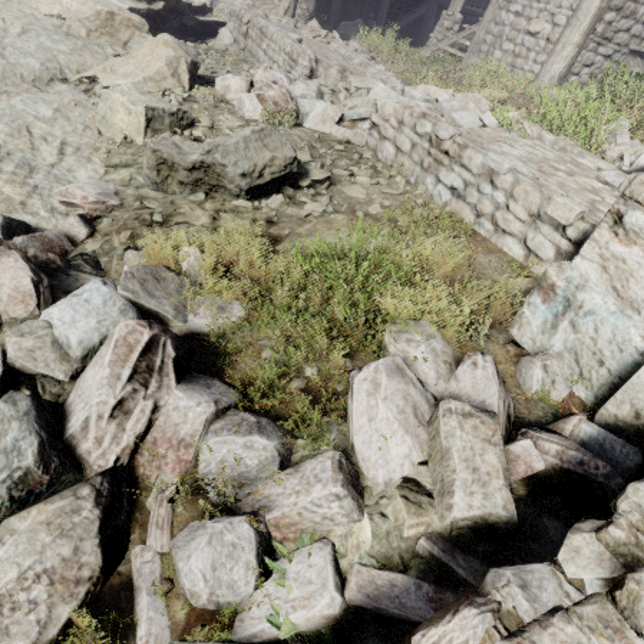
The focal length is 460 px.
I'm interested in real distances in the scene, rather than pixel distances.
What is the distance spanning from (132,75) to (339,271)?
509cm

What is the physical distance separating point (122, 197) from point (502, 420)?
3464 millimetres

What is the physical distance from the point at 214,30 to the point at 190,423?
42.7 ft

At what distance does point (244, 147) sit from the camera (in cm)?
368

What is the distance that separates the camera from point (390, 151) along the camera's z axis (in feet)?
16.1

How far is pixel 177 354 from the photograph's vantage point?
214 cm

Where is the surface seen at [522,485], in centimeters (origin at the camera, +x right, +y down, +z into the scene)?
(84, 69, 198)

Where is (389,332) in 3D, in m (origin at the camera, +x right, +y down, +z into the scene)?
(0.37, 0.05, 2.56)

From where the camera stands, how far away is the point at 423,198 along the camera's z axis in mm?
4378

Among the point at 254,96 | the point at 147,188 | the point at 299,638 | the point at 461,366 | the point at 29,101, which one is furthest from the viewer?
the point at 254,96

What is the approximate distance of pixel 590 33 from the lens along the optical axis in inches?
375

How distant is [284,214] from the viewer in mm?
3838

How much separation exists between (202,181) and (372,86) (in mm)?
3755

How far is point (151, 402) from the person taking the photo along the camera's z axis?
197 cm

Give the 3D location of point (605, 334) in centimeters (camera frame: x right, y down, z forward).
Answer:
(146, 6, 243)

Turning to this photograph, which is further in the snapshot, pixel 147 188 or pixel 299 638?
pixel 147 188

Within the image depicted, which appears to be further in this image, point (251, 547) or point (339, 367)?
point (339, 367)

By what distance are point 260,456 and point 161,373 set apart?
57cm

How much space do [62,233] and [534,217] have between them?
3.62 meters

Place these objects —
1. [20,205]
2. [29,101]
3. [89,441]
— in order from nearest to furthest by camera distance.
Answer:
[89,441] < [20,205] < [29,101]

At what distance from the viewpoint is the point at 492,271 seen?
3.48 metres

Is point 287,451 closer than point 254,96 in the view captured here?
Yes

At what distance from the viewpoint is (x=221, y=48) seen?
33.7ft
